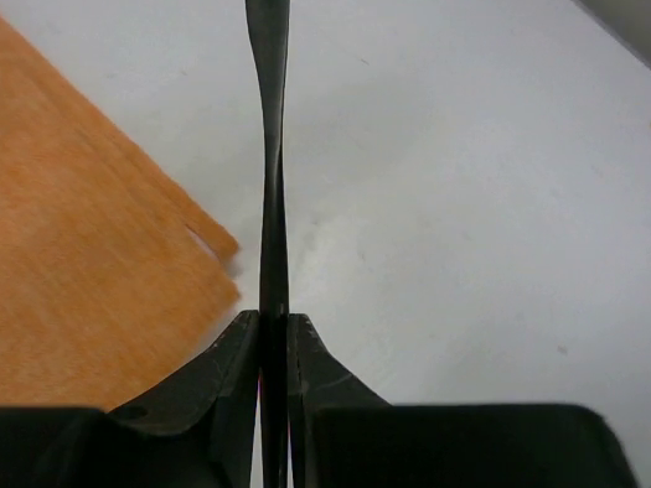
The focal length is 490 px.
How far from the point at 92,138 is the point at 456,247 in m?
0.22

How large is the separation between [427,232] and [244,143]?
12.7 centimetres

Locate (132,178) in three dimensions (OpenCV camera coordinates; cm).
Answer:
(-10.5, -3.5, 25.9)

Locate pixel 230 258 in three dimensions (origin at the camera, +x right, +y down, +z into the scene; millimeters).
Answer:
(-52, 8, 259)

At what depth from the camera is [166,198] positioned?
0.845 ft

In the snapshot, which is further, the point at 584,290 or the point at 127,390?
the point at 584,290

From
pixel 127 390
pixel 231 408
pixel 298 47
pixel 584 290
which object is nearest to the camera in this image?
pixel 231 408

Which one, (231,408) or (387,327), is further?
(387,327)

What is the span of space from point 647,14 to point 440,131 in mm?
230

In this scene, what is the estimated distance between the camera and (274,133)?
0.518ft

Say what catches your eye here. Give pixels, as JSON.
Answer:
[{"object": "knife", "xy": [269, 152]}]

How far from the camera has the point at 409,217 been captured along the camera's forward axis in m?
0.31

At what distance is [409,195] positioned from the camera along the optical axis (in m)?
0.31

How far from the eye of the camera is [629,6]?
1.384ft

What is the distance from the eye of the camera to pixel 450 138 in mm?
333

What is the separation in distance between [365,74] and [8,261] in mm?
250

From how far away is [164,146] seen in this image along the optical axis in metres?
0.30

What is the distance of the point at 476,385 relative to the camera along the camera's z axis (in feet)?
0.90
